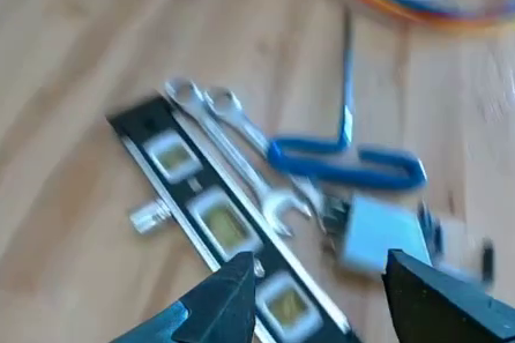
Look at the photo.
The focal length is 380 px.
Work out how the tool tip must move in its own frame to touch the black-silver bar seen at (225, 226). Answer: left: 4.6 cm, down: 3.0 cm and forward: 9.6 cm
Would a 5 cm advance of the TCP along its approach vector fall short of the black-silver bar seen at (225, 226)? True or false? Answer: true
